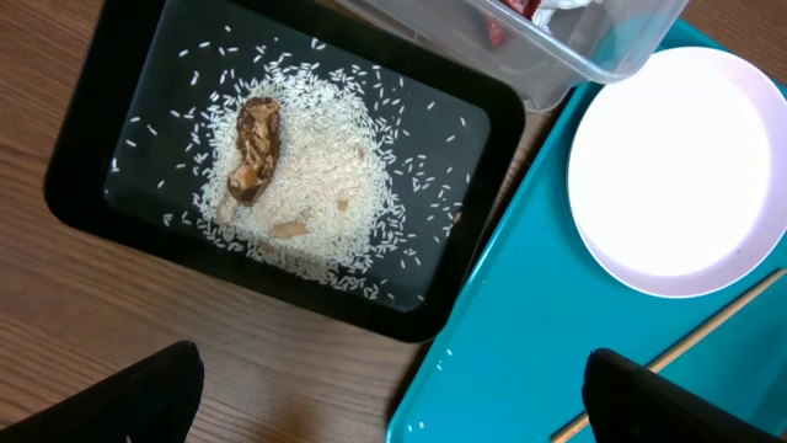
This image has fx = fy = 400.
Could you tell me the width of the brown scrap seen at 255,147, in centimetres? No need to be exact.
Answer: Probably around 3 cm.
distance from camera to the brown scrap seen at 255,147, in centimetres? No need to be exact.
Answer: Approximately 26 cm.
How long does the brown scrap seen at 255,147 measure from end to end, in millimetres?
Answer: Around 72 mm, longest side.
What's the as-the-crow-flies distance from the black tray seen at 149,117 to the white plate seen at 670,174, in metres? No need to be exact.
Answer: I'd say 0.39 m.
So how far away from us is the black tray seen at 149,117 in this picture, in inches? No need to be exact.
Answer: Close to 11 in.
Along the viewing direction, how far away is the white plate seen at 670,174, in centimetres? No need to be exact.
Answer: Estimated at 31 cm.
